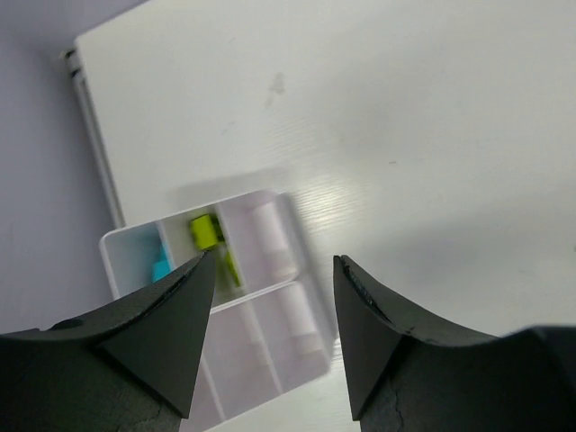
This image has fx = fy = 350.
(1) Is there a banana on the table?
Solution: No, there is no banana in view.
(2) does the yellow-green lego @ (205, 230) sit further than 20cm away from the lens
True or false?
Solution: True
(3) Estimate the distance that separates the surface at (192, 379) and the yellow-green lego @ (205, 230).
Solution: ~25.4cm
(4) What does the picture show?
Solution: A black two-fingered gripper is above a pale divided tray holding a few small colorful items on a white tabletop.
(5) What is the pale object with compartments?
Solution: It is a divided tray.
